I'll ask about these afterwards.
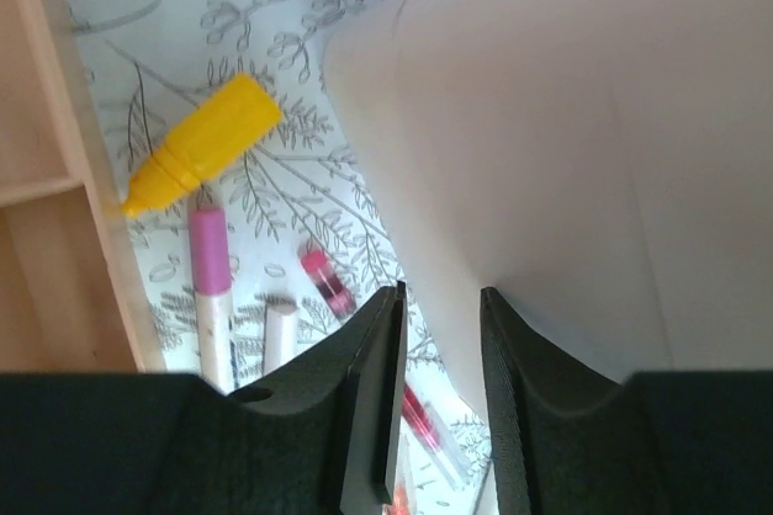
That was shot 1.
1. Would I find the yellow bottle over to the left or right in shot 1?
left
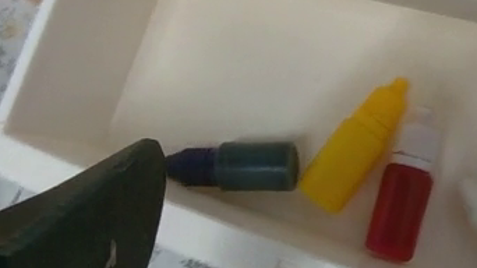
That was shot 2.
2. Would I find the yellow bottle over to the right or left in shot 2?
right
